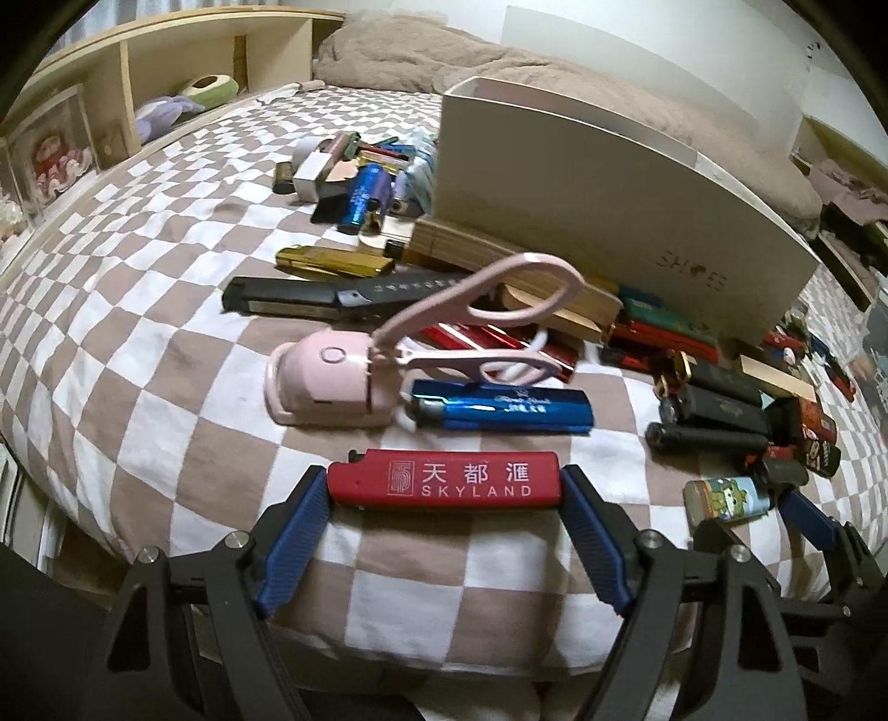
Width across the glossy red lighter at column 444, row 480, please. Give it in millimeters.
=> It's about 19 mm across.
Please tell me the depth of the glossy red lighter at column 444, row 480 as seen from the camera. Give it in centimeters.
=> Close to 10.6 cm.
